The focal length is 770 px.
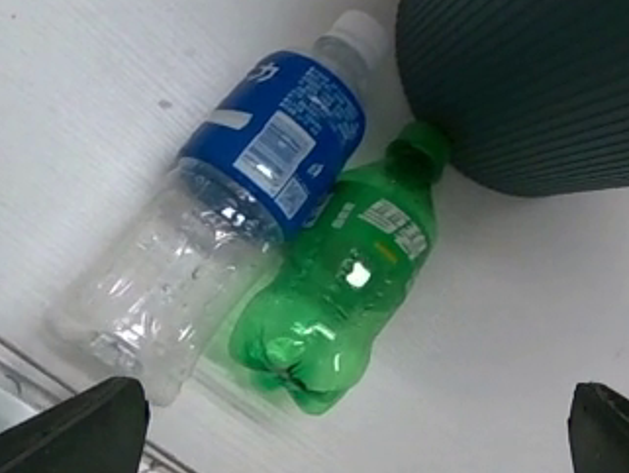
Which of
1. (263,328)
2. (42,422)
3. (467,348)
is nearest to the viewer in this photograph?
(42,422)

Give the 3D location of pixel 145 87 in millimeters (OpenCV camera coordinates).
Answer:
(-80, -70, 385)

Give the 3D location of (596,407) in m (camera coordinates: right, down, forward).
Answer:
(0.048, 0.029, 0.125)

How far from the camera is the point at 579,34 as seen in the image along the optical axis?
281mm

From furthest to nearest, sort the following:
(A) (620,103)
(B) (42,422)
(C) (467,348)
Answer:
(C) (467,348) > (A) (620,103) > (B) (42,422)

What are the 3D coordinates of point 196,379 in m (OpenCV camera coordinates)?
(-0.057, 0.070, 0.376)

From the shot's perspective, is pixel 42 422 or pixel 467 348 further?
pixel 467 348

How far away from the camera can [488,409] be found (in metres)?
0.427

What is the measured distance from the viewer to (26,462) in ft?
0.339

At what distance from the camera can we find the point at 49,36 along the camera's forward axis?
37.3cm

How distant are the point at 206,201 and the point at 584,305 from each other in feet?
0.820

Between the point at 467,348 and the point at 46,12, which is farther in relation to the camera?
the point at 467,348

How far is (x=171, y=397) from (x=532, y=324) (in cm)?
21.8

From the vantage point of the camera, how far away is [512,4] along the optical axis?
1.030 ft

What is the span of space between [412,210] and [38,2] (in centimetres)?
19.6

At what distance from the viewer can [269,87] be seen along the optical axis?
1.136 ft

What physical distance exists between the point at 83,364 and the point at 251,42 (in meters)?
0.179

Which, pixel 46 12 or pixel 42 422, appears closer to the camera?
pixel 42 422

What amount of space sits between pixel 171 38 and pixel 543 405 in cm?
28.7

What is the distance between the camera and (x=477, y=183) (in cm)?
44.0

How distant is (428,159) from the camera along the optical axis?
400 millimetres

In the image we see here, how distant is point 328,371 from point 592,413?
0.216 metres

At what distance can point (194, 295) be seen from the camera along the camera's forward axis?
0.340 m
